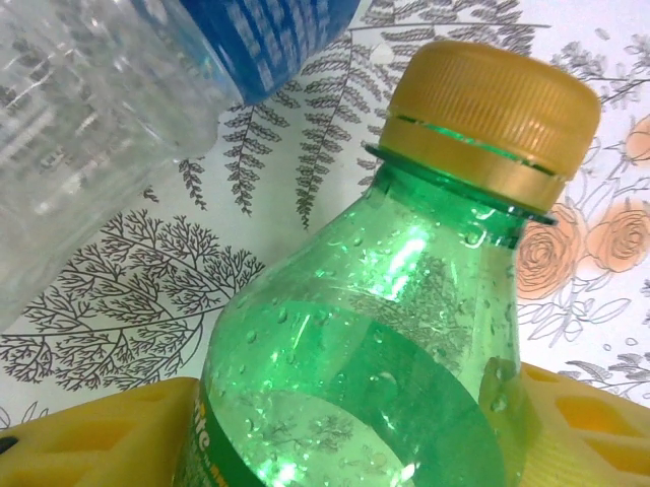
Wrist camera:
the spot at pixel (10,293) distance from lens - 10.5 centimeters
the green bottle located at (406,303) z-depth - 5.7 centimeters
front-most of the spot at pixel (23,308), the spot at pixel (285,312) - the spot at pixel (285,312)
